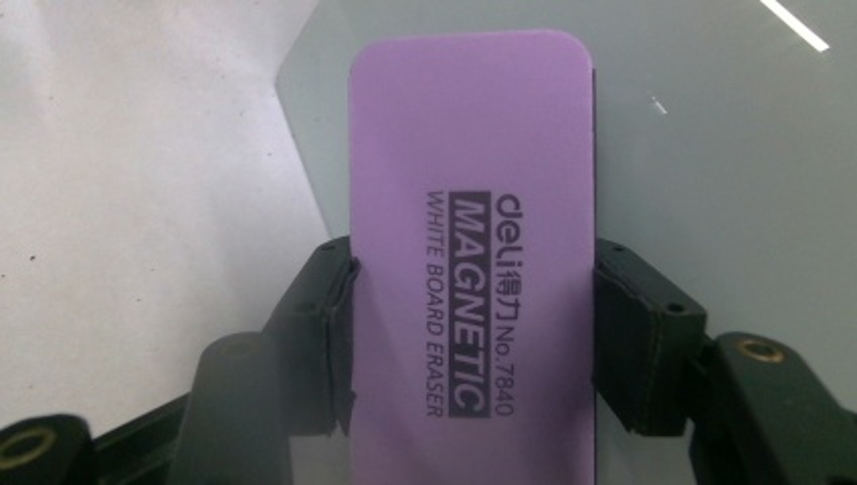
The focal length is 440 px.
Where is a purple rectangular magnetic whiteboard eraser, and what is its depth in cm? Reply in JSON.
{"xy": [473, 197], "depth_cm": 8.0}
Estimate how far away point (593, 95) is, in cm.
7.9
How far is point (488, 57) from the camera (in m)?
0.081
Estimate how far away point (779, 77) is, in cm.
8.4
